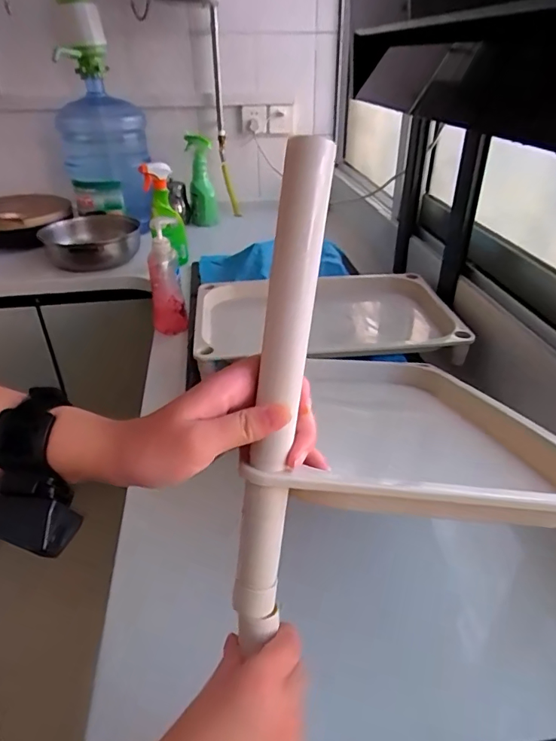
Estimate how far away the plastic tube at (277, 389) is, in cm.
29.0
